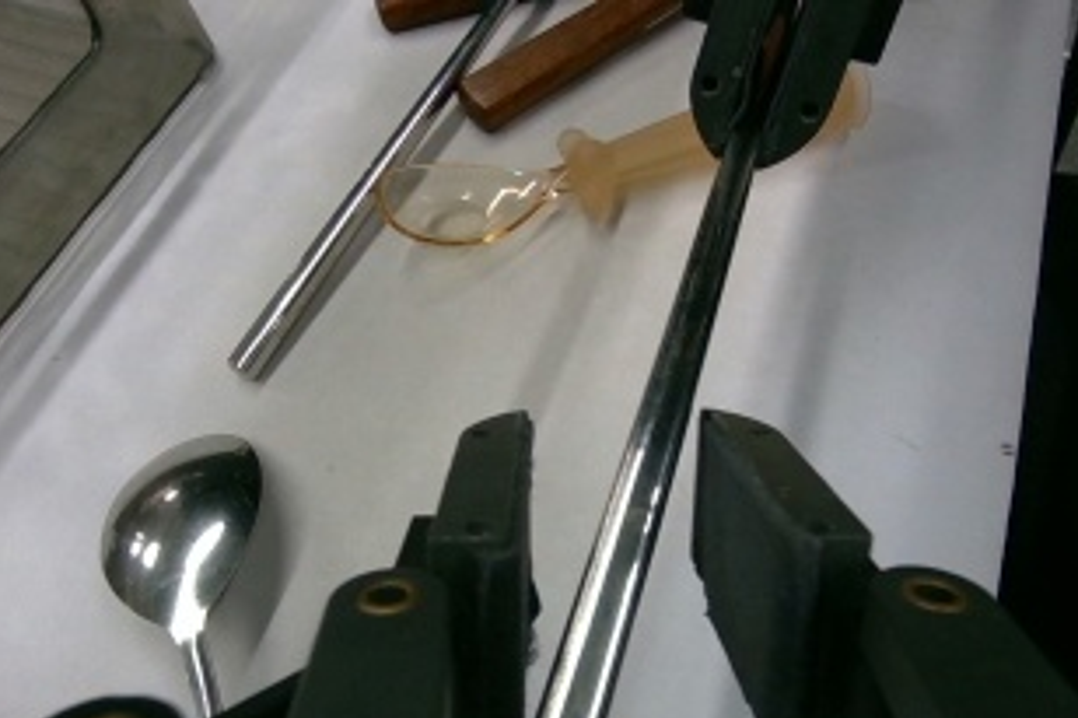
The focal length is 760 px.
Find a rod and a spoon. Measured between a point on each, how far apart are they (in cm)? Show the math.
Rod: pixel (652, 457), depth ≈ 9.3 cm
Spoon: pixel (180, 527), depth ≈ 16.5 cm
Difference in the image plane ≈ 9.5 cm
Depth difference = 16.5 - 9.3 = 7.2 cm
Straight-line distance = √(difference in the image plane² + depth difference²) = √(9.5² + 7.2²) = 11.9 cm
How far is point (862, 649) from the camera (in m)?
0.07
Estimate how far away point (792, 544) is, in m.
0.07
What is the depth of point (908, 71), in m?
0.21
